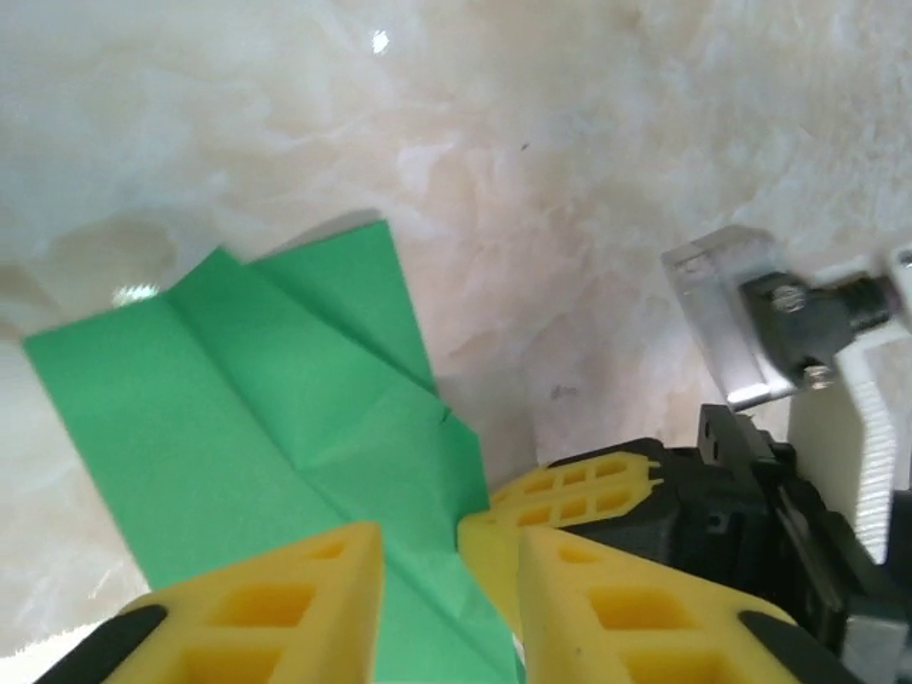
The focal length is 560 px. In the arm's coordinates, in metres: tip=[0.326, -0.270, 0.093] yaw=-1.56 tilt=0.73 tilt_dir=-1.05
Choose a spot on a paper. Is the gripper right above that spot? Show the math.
Paper: at (238, 428)
Spot straight below the gripper: (272, 439)
Gap right in the image ≈ -0.009 m
Gap up in the image ≈ 0.005 m
Image right, in the arm's axes = (cos(yaw), sin(yaw)) = (cos(-1.56), sin(-1.56)) = (0.011, -1.000)
Image up, in the arm's axes = (-sin(yaw), cos(yaw)) = (1.000, 0.011)
Move = gap right × image right + gap up × image up = -0.009 × (0.011, -1.000) + 0.005 × (1.000, 0.011) = (0.005, 0.009) m
Target = tip + move = (0.326, -0.270) + (0.005, 0.009) = (0.331, -0.261) m
Length of the move = √(0.005² + 0.009²) = 0.010 m
Lined up (within 0.02 m)? 0.010 < 0.02, so yes
